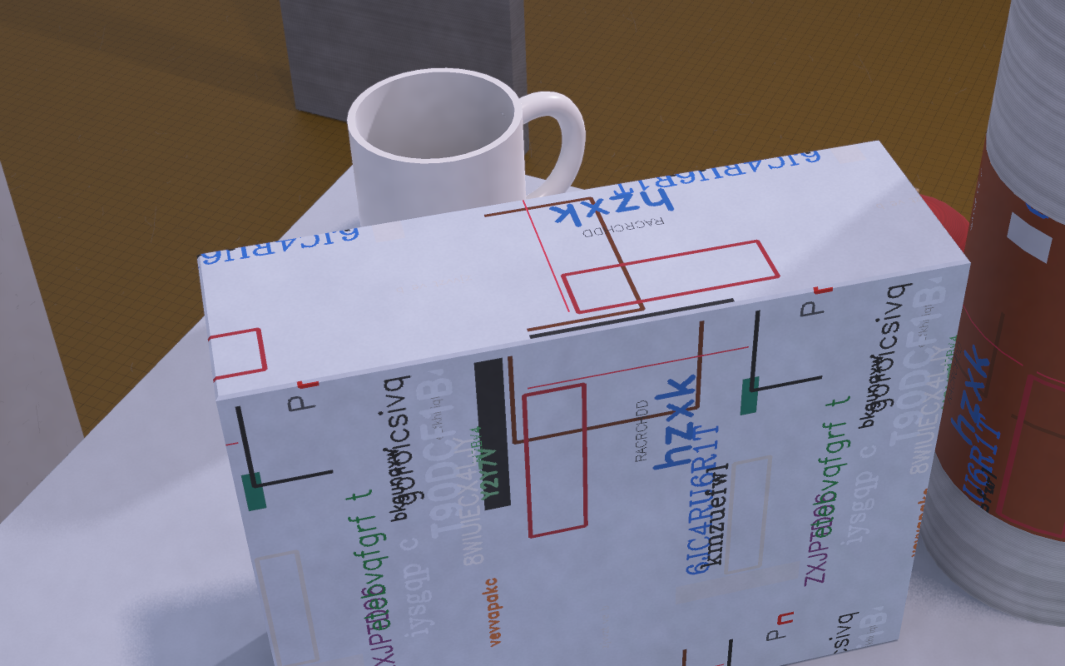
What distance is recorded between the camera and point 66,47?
2.371 metres

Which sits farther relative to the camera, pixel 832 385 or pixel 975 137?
pixel 975 137

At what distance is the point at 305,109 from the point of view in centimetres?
220.2

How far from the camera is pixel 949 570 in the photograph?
20.72 inches

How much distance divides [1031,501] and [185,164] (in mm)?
1775

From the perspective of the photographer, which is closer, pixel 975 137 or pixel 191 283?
pixel 191 283

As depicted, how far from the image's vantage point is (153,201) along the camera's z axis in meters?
2.055

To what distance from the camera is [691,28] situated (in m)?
2.355

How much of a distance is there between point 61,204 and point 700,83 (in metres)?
0.898

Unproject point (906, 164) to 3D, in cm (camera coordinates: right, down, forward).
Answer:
(49.5, -22.3, 206.7)

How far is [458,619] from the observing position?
44.9 centimetres

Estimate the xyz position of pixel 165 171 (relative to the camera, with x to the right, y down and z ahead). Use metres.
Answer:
(-0.495, -0.218, 2.109)

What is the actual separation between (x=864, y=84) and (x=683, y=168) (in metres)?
0.335

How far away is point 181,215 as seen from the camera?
6.662 ft

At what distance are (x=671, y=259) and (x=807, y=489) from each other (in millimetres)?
86

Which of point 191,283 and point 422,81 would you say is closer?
point 422,81

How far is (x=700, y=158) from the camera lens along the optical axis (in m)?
2.092

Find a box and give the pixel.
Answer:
(593, 419)
